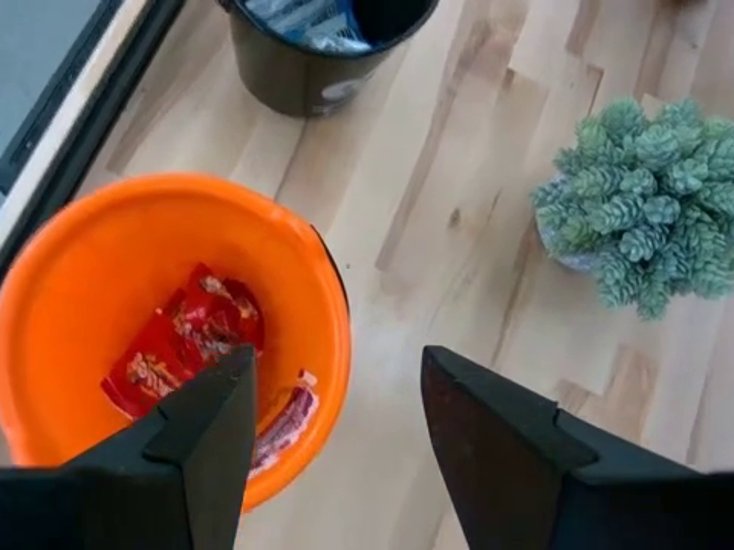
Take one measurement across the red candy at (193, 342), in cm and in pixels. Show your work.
Real size: about 11.1 cm
Edges: (127, 414), (245, 287)
Size in pixels = sqrt((245 - 127)^2 + (414 - 287)^2) = 173 px
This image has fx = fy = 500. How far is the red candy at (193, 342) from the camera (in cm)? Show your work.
Depth = focal length * real size / size in pixels = 500 * 11.1 / 173 = 32.1 cm
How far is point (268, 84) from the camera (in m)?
0.358
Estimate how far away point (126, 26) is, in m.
0.380
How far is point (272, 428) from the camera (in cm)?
27.7
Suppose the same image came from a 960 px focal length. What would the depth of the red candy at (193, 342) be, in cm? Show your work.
Depth = focal length * real size / size in pixels = 960 * 11.1 / 173 = 61.6 cm
